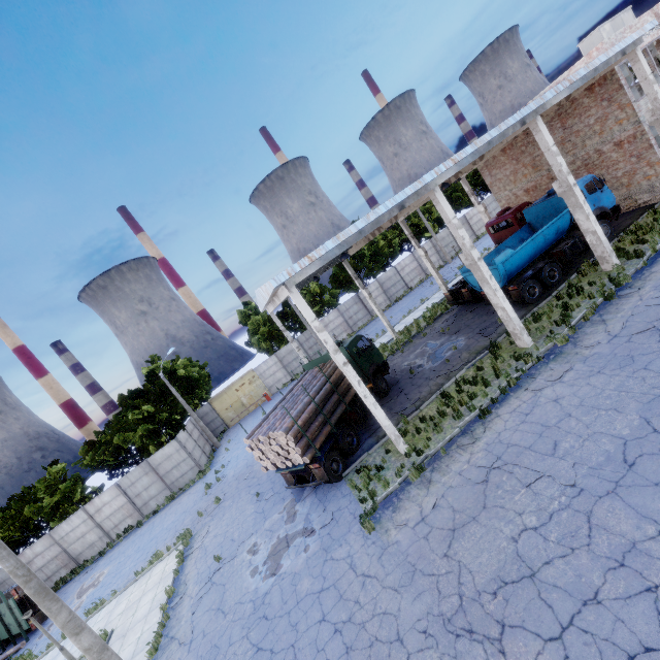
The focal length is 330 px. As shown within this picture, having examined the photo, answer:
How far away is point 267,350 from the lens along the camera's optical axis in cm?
4528

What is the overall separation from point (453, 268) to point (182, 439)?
32.2 meters

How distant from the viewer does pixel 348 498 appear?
12.6 meters

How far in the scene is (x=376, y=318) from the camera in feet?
129

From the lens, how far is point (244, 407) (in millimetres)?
36844

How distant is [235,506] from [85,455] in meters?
19.3

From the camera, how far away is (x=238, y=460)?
81.3ft

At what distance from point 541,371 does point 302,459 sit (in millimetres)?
9594

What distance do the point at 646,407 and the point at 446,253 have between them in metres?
34.7

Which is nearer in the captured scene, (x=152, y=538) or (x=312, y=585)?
(x=312, y=585)

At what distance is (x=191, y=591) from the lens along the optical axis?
13.7 meters

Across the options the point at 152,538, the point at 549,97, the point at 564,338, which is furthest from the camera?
the point at 152,538

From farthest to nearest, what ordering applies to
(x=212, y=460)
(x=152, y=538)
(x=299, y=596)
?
(x=212, y=460) > (x=152, y=538) > (x=299, y=596)

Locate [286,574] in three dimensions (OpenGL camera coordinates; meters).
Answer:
(-1.47, -8.23, -11.09)

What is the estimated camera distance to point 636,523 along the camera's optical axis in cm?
639

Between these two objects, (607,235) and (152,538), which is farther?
(152,538)

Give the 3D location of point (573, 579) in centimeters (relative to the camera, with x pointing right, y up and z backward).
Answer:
(462, -471, -625)

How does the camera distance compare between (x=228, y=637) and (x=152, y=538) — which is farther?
(x=152, y=538)

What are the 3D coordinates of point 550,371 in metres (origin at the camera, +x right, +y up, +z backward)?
(7.88, -1.49, -11.80)

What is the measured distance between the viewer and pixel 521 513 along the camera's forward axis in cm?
798

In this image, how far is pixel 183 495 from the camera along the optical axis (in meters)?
25.7

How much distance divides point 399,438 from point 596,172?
2118 centimetres

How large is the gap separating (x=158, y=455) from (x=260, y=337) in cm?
2090
